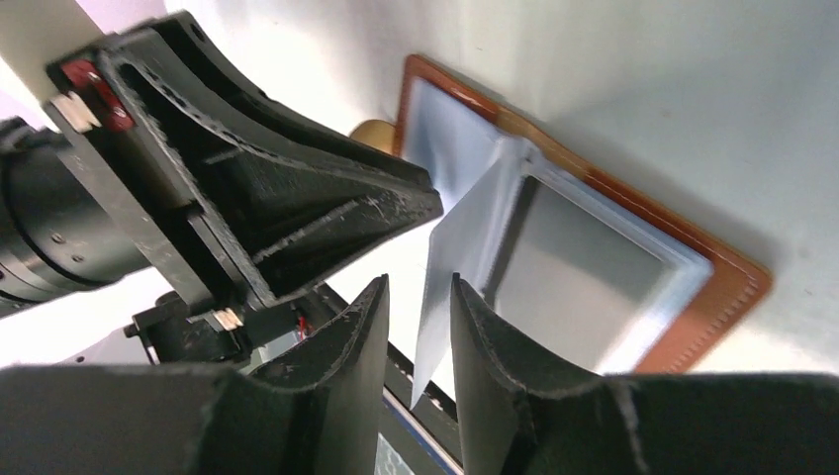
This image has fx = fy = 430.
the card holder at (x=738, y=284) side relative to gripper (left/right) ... Right.
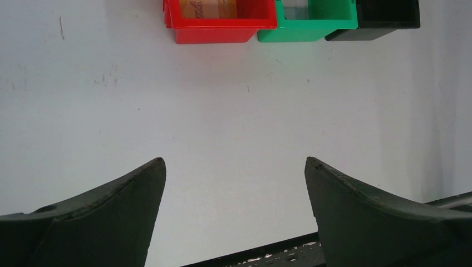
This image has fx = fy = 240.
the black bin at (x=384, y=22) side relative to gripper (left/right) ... Right.
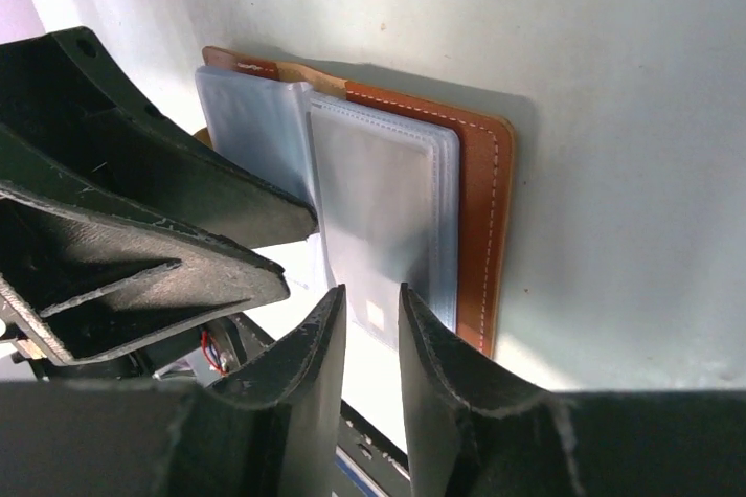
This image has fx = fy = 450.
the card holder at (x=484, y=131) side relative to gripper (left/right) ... Right.
